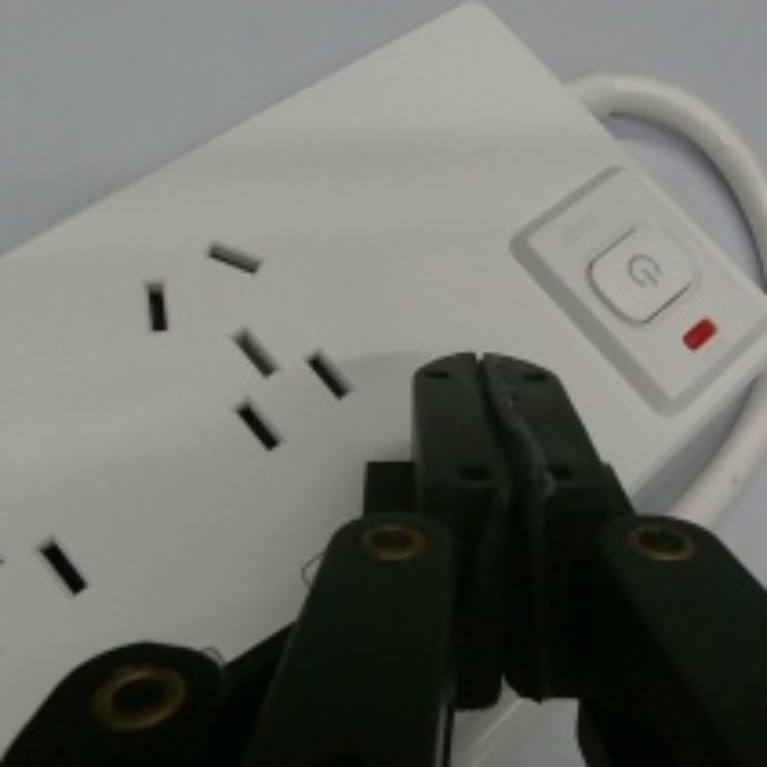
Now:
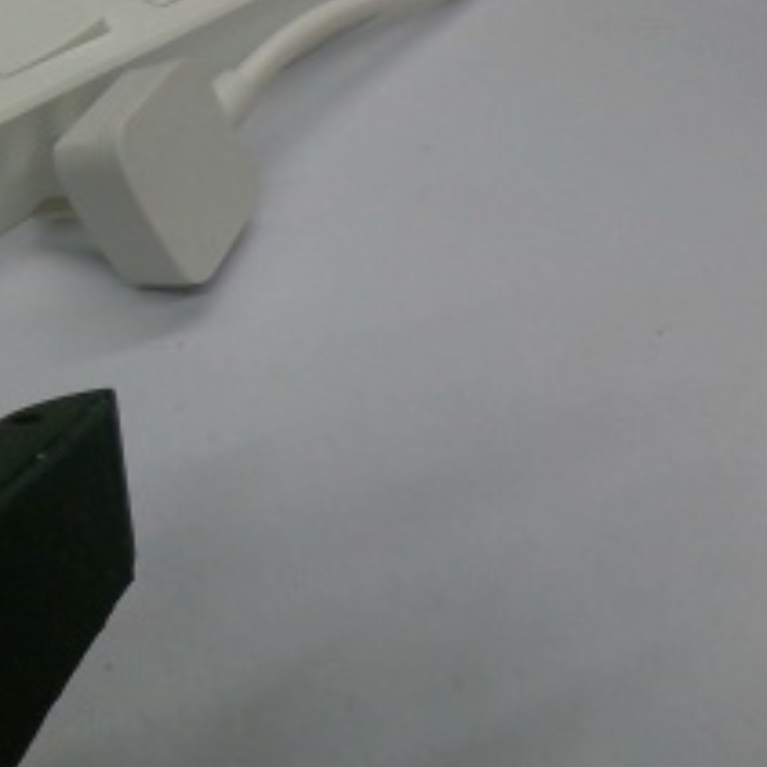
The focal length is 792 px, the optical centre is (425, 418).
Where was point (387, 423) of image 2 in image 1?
out of view
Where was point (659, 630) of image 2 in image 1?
out of view
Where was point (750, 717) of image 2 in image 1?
out of view
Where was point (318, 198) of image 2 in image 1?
out of view
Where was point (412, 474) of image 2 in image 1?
out of view
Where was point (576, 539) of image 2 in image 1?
out of view
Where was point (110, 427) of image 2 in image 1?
on the gripper
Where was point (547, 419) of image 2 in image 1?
out of view
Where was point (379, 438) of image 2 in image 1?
out of view
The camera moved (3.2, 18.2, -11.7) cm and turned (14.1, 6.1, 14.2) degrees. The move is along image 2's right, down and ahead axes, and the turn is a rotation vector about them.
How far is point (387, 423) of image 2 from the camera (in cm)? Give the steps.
Same point in image 1: out of view, so can't triangulate
Estimated depth ≈ 15.5 cm
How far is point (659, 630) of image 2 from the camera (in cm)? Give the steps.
Same point in image 1: out of view, so can't triangulate
Estimated depth ≈ 13.9 cm
